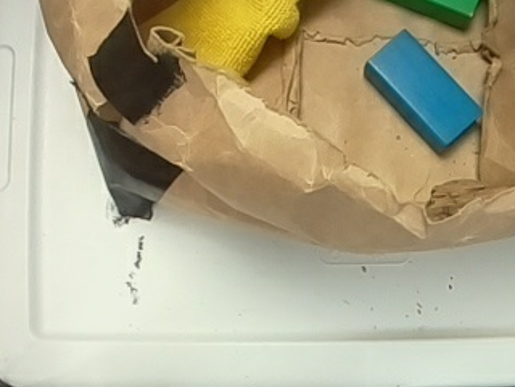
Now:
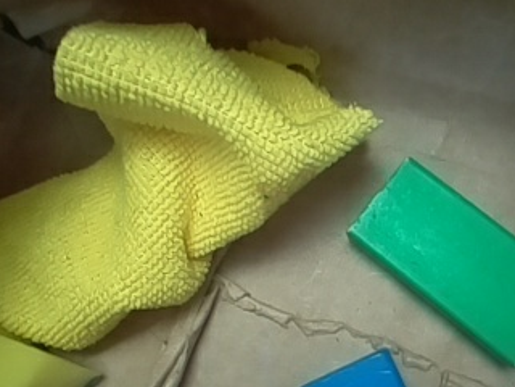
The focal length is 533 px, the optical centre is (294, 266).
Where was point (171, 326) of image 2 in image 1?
[284, 56]
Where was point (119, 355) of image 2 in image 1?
[260, 81]
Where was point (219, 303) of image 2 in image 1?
[305, 42]
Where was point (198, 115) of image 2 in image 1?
out of view
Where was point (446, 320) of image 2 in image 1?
[428, 12]
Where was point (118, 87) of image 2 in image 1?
out of view
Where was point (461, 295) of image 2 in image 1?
out of view
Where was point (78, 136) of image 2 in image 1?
out of view
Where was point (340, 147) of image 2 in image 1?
out of view
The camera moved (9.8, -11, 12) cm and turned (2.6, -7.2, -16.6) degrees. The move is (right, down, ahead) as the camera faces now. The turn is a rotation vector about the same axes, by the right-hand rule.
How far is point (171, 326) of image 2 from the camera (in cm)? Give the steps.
Match in image 1: (284, 56)
Lens distortion: small
Corrected for the turn = (284, 56) rotated by (-2.6, 7.2, 16.6) degrees = (407, 96)
Disparity in x = 407 - 171 = 236 px
Pixels from centre = 407 - 294 = 113 px
Depth = (focal length * move right - pixels from centre * move ahead) / disparity = (533 * 9.8 - 113 * 12) / 236 = (5223.4 - 1356) / 236 = 3867.4 / 236 = 16.4 cm
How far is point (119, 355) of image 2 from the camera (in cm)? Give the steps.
Match in image 1: (260, 81)
Lens distortion: small
Corrected for the turn = (260, 81) rotated by (-2.6, 7.2, 16.6) degrees = (377, 114)
Disparity in x = 377 - 119 = 258 px
Pixels from centre = 377 - 294 = 83 px
Depth = (focal length * move right - pixels from centre * move ahead) / disparity = (533 * 9.8 - 83 * 12) / 258 = (5223.4 - 996) / 258 = 4227.4 / 258 = 16.4 cm
